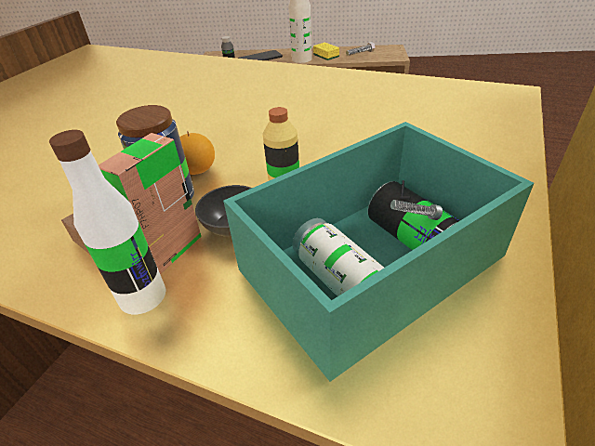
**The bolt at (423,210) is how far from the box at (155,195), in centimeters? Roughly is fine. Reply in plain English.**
Just about 33 cm.

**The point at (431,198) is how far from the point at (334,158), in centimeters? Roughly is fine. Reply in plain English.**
Just about 17 cm.

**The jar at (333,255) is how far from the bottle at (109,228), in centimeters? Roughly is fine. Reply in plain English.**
Just about 25 cm.

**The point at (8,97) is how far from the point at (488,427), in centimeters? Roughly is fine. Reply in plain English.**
Just about 127 cm.

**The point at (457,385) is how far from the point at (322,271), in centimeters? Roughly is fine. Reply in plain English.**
Just about 19 cm.

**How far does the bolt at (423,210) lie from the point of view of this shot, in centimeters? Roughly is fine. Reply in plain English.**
That's 49 cm.

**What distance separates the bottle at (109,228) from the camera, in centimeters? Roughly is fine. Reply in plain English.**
It's roughly 42 cm from the lens.

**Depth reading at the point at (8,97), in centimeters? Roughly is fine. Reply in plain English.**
Approximately 106 cm.

